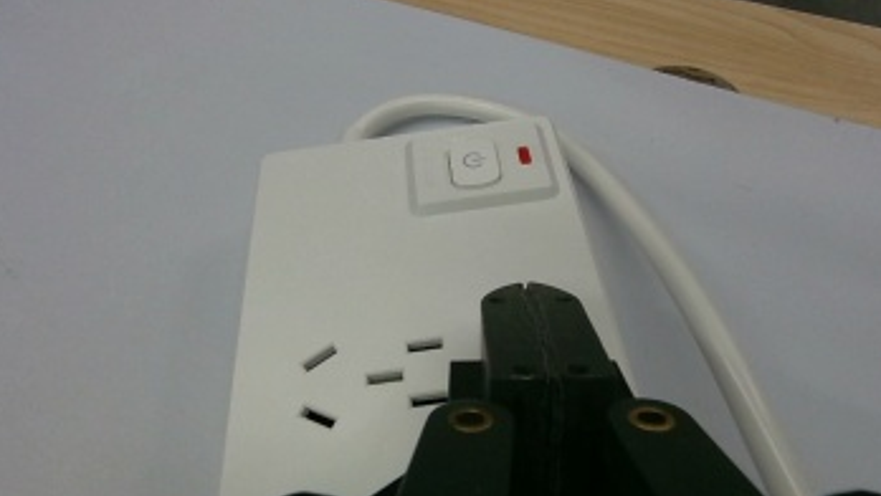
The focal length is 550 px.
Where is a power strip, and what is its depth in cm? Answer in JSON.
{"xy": [408, 221], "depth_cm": 14.2}
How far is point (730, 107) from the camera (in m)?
0.195
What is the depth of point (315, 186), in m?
0.151
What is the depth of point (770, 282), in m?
0.155
